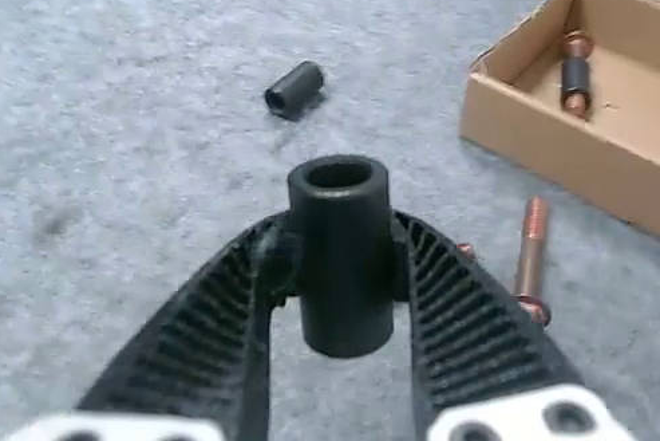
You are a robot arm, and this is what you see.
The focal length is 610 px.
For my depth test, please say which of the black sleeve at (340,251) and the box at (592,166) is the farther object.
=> The box is the farther one.
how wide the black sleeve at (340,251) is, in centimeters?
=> Somewhere near 1.9 cm.
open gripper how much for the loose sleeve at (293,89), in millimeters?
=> Roughly 22 mm.
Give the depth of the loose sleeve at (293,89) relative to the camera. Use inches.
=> About 12.4 in.
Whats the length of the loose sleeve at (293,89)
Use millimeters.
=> About 37 mm.
